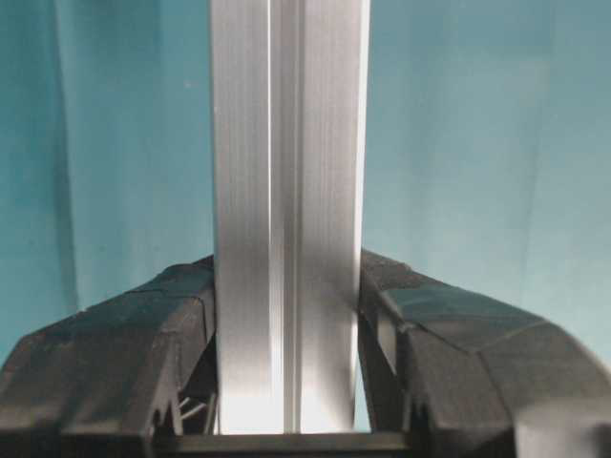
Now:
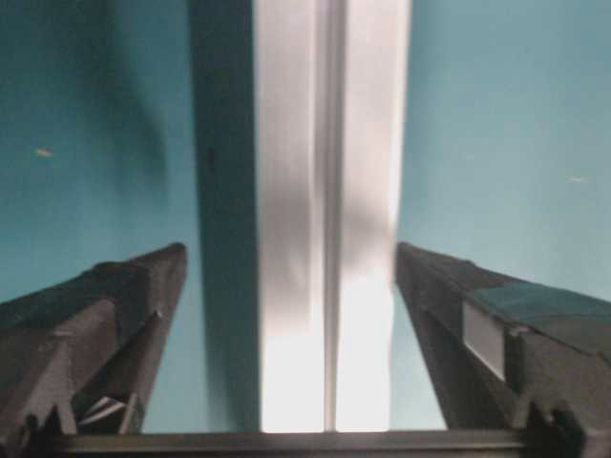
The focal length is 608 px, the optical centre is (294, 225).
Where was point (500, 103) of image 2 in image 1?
[394, 94]
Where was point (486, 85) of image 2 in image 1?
[388, 86]
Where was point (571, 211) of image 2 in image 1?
[426, 142]
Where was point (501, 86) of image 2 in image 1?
[395, 87]
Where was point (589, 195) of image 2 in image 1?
[434, 135]
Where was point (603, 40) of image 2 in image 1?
[438, 68]
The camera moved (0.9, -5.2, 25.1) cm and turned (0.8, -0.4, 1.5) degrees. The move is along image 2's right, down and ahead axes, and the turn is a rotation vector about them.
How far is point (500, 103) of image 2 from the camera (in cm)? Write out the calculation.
Same point in image 1: (394, 94)
Lens distortion: small
Without the rotation = (394, 94) rotated by (-0.8, 0.4, -1.5) degrees = (395, 100)
Disparity in x = 395 − 500 = -105 px
Pixels from centre = 395 − 294 = 101 px
Depth = (focal length × move right − pixels from centre × move ahead) / disparity = (608 × 0.9 − 101 × 25.1) / (-105) = (547.2 − 2535.1) / (-105) = -1987.9 / (-105) = 18.9 cm
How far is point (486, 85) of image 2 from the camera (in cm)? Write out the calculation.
Same point in image 1: (388, 86)
Lens distortion: small
Without the rotation = (388, 86) rotated by (-0.8, 0.4, -1.5) degrees = (388, 92)
Disparity in x = 388 − 486 = -98 px
Pixels from centre = 388 − 294 = 94 px
Depth = (focal length × move right − pixels from centre × move ahead) / disparity = (608 × 0.9 − 94 × 25.1) / (-98) = (547.2 − 2359.4) / (-98) = -1812.2 / (-98) = 18.5 cm
